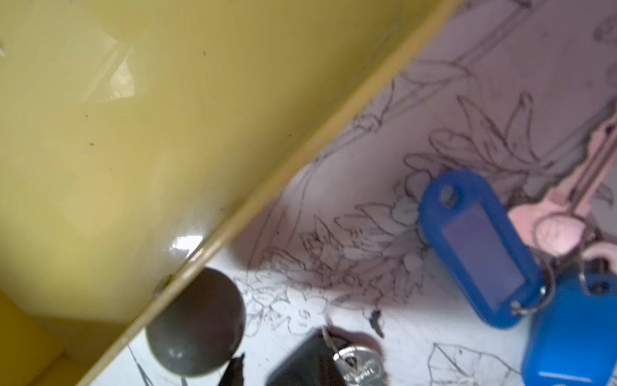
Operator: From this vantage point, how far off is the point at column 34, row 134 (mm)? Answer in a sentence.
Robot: Along the camera's viewing axis, the point at column 34, row 134 is 111 millimetres out.
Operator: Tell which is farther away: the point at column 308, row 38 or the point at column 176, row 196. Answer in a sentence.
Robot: Checking the point at column 308, row 38 against the point at column 176, row 196, the farther from the camera turns out to be the point at column 176, row 196.
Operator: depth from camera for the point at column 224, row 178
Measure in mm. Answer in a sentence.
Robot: The point at column 224, row 178 is at a depth of 109 millimetres.
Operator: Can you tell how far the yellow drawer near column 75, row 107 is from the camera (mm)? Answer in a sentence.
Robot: The camera is separated from the yellow drawer near column 75, row 107 by 106 millimetres.
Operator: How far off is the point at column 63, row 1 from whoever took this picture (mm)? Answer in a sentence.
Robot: In this image, the depth of the point at column 63, row 1 is roughly 96 millimetres.
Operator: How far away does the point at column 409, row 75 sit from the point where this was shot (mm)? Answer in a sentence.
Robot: The point at column 409, row 75 appears at a camera distance of 95 millimetres.
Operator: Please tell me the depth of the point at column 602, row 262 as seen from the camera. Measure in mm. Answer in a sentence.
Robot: The point at column 602, row 262 is at a depth of 100 millimetres.
